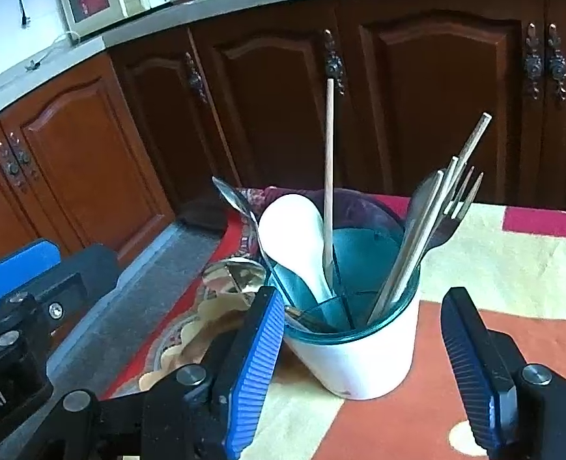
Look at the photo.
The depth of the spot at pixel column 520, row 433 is seven centimetres.
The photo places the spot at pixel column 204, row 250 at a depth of one hundred forty-two centimetres.
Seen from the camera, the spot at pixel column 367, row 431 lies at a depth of thirty centimetres.
